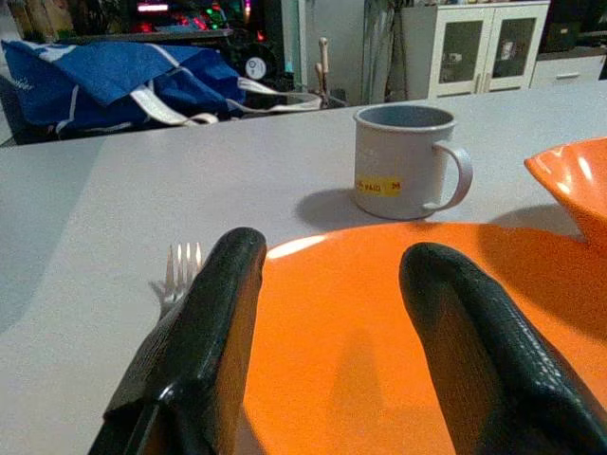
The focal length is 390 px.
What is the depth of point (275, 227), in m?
0.316
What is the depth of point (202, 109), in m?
0.723
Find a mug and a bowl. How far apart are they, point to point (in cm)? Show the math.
Mug: pixel (403, 146), depth ≈ 29.0 cm
Bowl: pixel (570, 170), depth ≈ 29.6 cm
Gap in the image plane ≈ 13.2 cm
Depth gap = 29.6 - 29.0 = 0.6 cm
Straight-line distance = √(gap in the image plane² + depth gap²) = √(13.2² + 0.6²) = 13.2 cm
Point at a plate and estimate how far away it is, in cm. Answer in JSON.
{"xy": [340, 384], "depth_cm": 17.5}
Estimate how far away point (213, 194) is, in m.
0.379
